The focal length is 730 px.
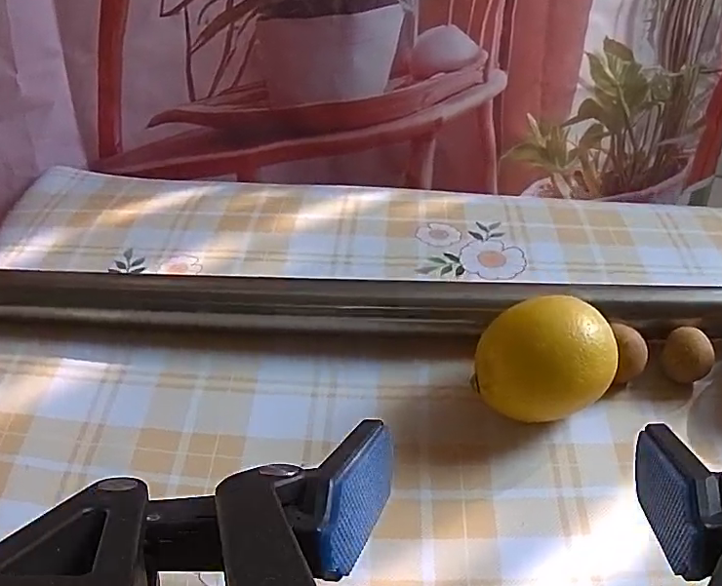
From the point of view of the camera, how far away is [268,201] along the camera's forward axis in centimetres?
47.4

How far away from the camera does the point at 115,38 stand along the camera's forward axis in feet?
1.682

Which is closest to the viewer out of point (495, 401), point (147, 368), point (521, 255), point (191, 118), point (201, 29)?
point (495, 401)

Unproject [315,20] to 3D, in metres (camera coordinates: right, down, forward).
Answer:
(-0.044, -0.226, 0.584)

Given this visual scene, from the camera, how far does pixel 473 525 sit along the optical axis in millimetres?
275

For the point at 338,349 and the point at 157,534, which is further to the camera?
the point at 338,349

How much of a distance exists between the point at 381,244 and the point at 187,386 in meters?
0.151

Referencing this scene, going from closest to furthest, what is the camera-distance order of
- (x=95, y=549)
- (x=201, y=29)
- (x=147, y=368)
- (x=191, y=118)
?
1. (x=95, y=549)
2. (x=147, y=368)
3. (x=201, y=29)
4. (x=191, y=118)

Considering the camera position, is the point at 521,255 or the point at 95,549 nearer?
the point at 95,549

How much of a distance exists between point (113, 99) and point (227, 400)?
0.322 meters

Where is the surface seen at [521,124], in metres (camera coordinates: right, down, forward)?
(0.178, -0.191, 0.797)

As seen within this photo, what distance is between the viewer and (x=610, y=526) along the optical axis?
0.885 ft

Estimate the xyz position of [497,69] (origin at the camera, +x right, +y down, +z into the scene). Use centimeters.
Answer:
(13.7, -23.3, 72.6)

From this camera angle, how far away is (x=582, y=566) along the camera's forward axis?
256mm

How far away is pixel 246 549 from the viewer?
0.084 metres

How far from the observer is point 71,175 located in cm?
51.4

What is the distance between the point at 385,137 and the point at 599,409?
425mm

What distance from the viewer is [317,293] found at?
1.153 ft

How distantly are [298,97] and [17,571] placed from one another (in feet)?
1.892

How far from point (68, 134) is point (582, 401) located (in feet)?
1.442

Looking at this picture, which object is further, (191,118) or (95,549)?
(191,118)

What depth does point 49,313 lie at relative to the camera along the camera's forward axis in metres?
0.359

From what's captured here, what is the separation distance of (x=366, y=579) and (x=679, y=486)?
0.590ft
